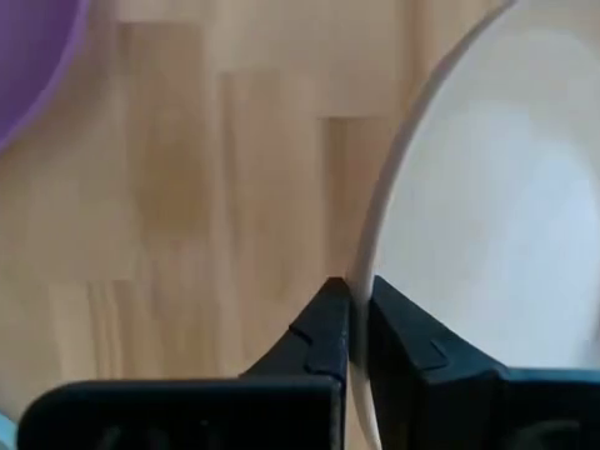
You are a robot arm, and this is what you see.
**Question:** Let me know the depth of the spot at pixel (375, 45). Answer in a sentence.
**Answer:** Looking through the camera, the spot at pixel (375, 45) is about 7.9 inches away.

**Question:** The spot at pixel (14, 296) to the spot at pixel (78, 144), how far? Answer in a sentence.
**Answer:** The vector from the spot at pixel (14, 296) to the spot at pixel (78, 144) has a length of 3.1 inches.

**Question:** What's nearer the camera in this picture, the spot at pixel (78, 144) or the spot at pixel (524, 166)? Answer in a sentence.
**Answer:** Of the spot at pixel (78, 144) and the spot at pixel (524, 166), the shallower in depth is the spot at pixel (524, 166).

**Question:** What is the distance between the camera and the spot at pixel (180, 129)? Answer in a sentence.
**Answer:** Along the camera's viewing axis, the spot at pixel (180, 129) is 7.7 inches out.

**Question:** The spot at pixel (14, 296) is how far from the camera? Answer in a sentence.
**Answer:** From the viewpoint of this photo, the spot at pixel (14, 296) is 7.7 inches away.

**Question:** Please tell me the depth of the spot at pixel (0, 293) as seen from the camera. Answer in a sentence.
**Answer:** Looking through the camera, the spot at pixel (0, 293) is about 7.7 inches away.

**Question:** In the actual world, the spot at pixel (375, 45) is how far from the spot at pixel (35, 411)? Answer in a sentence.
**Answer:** As the crow flies, the spot at pixel (375, 45) to the spot at pixel (35, 411) is 8.1 inches.

